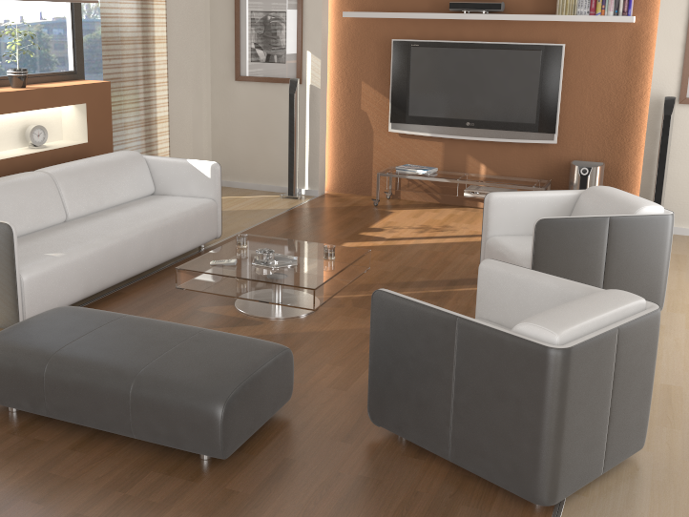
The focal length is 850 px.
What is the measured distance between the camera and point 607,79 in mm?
7435

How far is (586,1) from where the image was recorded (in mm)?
7185

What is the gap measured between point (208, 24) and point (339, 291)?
4.46m

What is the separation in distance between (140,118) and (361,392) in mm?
4353

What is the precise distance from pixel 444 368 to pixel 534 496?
564 mm

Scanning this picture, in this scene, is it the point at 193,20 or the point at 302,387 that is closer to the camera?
the point at 302,387

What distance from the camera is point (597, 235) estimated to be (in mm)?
4953

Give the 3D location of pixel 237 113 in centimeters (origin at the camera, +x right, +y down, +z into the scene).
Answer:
(-110, -148, 858)

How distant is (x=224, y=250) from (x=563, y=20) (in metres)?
3.82

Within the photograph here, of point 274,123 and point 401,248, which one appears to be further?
point 274,123

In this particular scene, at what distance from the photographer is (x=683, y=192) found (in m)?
7.21

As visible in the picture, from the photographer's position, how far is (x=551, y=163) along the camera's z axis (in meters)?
7.80

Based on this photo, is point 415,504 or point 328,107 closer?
point 415,504

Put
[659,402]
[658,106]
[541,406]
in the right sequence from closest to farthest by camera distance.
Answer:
[541,406]
[659,402]
[658,106]

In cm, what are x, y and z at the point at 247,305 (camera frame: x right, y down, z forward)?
(-60, 29, 523)

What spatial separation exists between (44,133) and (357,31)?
10.6 feet

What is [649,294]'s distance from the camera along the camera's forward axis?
5143 mm

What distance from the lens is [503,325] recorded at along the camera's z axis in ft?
13.0

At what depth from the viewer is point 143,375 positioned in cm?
343

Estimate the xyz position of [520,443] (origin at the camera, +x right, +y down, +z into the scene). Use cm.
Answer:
(64, 67, 311)

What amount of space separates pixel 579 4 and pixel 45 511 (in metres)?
6.02

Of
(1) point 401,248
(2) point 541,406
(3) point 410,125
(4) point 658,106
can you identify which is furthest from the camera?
(3) point 410,125

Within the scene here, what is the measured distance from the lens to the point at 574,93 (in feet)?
24.8
